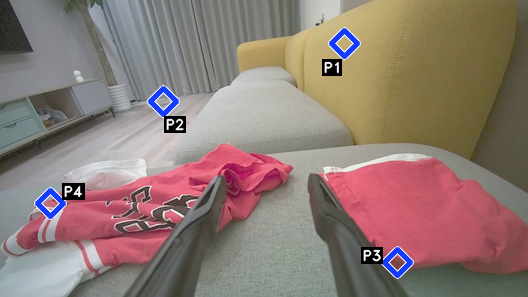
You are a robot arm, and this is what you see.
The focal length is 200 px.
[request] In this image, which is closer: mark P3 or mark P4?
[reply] Mark P3
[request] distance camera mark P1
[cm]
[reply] Roughly 67.4 cm
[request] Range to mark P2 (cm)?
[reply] Roughly 323.7 cm
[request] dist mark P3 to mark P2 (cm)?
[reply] Roughly 369.8 cm
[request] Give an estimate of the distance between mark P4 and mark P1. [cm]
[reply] Roughly 84.6 cm
